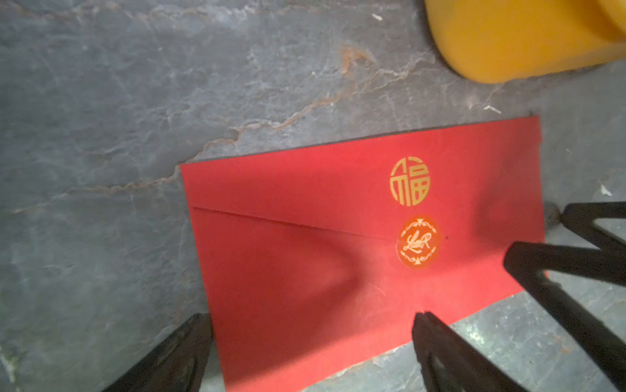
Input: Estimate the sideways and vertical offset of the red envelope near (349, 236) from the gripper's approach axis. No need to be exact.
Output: right 2 cm and up 2 cm
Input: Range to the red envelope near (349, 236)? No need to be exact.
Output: 11 cm
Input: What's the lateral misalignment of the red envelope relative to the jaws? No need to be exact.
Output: right 2 cm
